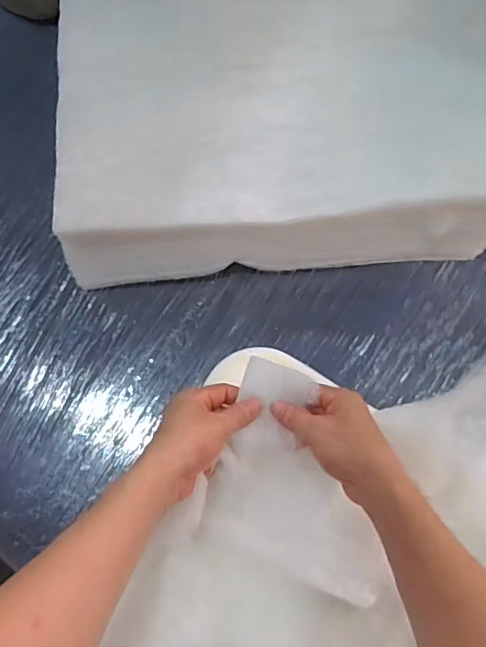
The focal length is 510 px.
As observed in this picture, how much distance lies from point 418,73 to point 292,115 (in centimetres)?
15.8

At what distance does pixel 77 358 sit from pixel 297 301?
11.93 inches

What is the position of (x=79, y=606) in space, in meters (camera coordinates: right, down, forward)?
(-0.120, 0.204, 0.377)

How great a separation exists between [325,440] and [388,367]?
22.3 centimetres

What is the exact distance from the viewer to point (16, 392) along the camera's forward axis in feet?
2.117

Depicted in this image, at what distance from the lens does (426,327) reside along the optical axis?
2.283 feet

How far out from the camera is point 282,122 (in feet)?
1.946

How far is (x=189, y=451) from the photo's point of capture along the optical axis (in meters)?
0.480

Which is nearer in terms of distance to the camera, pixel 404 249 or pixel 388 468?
pixel 388 468

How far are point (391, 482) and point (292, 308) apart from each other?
0.291 m

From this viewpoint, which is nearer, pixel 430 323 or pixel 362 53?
pixel 362 53

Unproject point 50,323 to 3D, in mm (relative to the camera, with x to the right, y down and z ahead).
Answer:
(-258, -1, 667)

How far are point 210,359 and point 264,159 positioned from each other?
0.866 ft

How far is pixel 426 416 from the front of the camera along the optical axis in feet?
1.928

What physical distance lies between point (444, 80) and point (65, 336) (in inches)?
22.26

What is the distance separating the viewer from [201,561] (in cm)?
54.3

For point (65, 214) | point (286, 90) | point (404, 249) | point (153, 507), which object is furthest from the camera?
point (404, 249)

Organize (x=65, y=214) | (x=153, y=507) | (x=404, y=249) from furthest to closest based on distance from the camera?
(x=404, y=249)
(x=65, y=214)
(x=153, y=507)

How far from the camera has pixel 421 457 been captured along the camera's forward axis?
586 mm

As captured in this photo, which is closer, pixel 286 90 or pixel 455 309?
pixel 286 90

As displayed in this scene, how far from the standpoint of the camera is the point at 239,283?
0.691 m

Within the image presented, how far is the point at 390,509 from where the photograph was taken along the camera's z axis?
1.455 ft

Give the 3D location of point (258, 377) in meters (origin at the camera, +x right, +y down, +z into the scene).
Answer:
(0.016, 0.058, 0.560)
